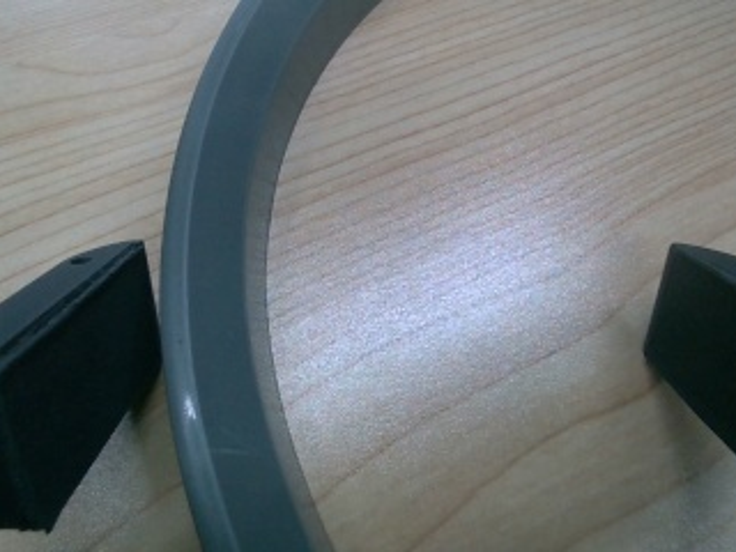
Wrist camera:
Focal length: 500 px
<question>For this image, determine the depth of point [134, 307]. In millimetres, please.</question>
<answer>78 mm</answer>
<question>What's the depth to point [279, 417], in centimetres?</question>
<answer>8.4 cm</answer>
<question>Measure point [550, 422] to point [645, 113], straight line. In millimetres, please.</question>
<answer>79 mm</answer>
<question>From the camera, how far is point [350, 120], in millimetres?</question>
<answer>116 mm</answer>
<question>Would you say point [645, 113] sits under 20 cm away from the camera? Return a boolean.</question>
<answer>true</answer>
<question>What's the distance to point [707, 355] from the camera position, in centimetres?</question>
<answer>7.4 cm</answer>
